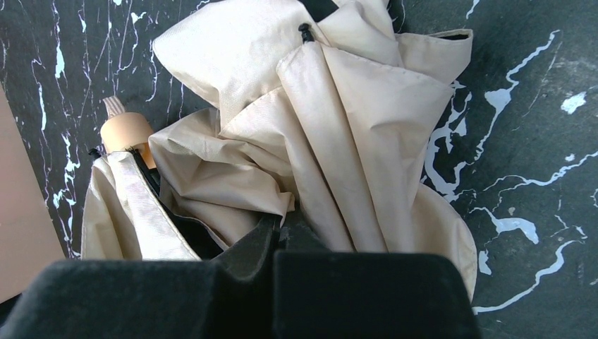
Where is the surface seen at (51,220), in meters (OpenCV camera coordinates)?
(-0.288, 0.056, 0.352)

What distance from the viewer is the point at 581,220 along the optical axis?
0.107m

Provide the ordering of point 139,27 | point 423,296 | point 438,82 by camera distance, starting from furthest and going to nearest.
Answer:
point 139,27
point 438,82
point 423,296

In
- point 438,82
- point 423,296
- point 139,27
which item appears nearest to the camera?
point 423,296

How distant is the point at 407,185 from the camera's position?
11.2cm

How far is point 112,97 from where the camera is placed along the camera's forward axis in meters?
0.199

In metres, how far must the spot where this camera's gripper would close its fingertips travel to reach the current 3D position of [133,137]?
0.096

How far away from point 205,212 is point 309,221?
0.049 metres

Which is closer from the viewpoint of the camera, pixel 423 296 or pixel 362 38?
pixel 423 296

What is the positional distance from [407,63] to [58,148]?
323 mm

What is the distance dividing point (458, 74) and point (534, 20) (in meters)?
0.026

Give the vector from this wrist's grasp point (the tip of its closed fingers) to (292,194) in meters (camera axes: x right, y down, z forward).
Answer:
(0.005, -0.008, -0.017)

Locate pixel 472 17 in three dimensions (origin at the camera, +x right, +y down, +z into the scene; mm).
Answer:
(60, -54, 105)

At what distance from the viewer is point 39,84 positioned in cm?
27.0

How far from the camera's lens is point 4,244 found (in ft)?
1.043

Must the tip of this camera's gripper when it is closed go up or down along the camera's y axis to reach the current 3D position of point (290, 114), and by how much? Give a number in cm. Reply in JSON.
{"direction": "up", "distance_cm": 4.0}

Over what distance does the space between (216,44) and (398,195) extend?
8.9 centimetres

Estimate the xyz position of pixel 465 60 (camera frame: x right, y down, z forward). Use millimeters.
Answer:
(58, -39, 105)

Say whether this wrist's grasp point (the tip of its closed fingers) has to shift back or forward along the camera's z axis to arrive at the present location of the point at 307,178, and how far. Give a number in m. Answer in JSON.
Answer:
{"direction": "back", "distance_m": 0.033}

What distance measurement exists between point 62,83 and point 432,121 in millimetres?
288

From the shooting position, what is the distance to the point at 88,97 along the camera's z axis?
237mm

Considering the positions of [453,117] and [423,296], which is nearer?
[423,296]

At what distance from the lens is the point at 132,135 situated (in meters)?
0.172

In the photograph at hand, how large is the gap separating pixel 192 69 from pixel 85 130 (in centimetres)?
18.8

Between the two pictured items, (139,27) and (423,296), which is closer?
(423,296)

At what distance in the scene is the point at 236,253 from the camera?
83 millimetres

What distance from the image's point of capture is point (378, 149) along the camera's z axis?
0.344 ft
